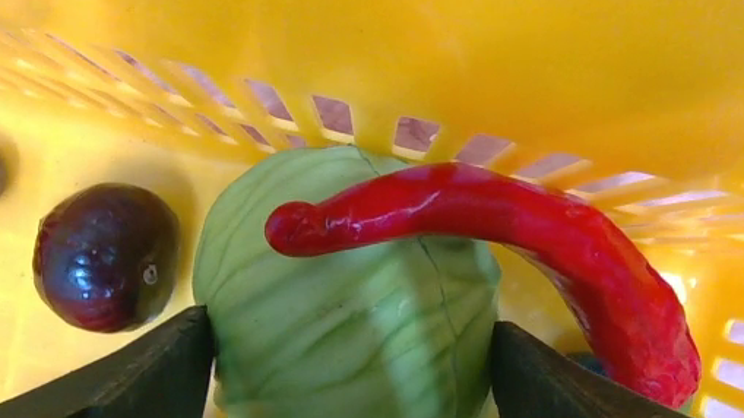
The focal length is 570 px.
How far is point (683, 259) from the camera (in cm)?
20.3
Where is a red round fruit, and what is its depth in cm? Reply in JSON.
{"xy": [105, 253], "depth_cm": 18.2}
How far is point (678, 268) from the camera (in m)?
0.205
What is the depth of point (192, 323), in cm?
13.1
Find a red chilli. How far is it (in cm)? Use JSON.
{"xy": [626, 307], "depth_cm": 11.2}
